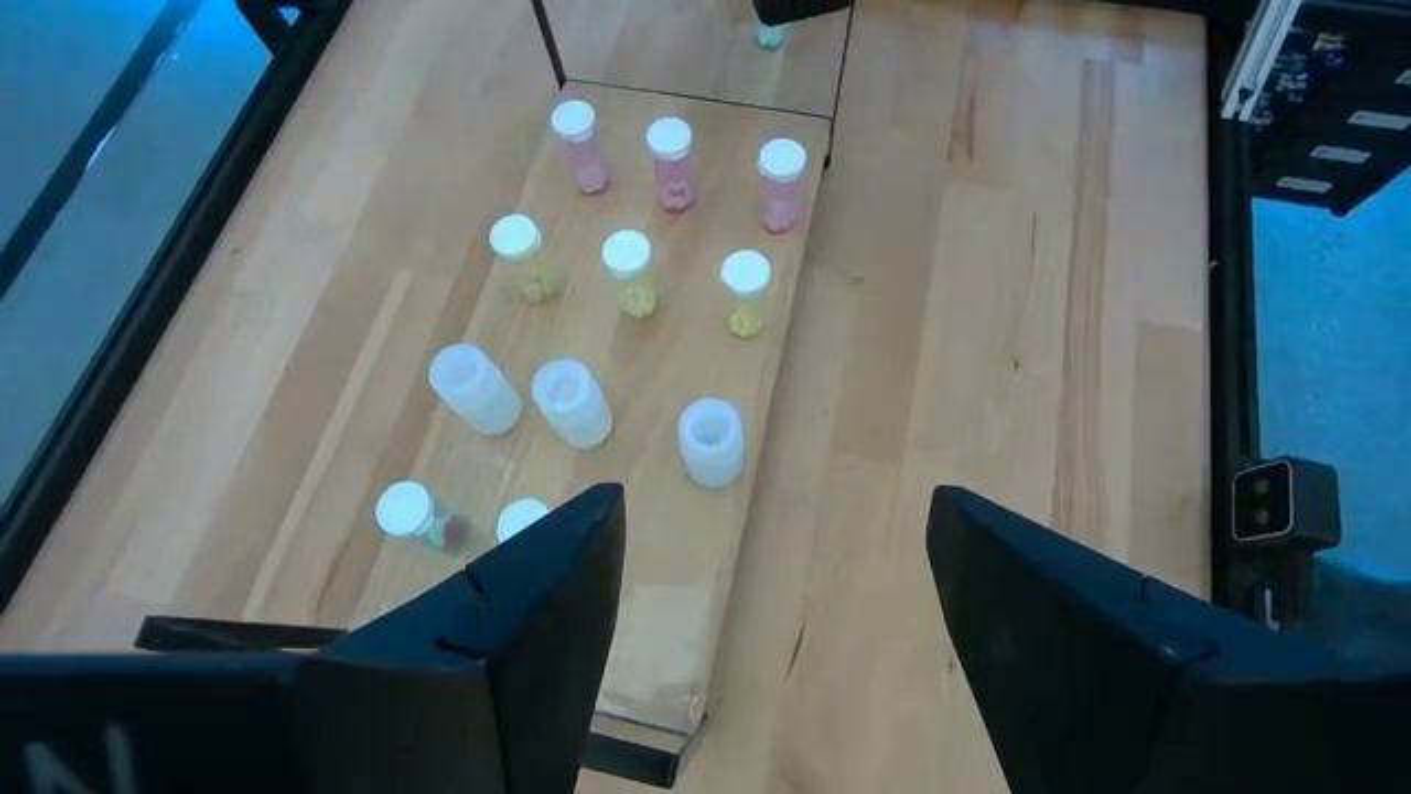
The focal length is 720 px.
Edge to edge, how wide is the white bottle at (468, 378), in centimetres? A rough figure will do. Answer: 3
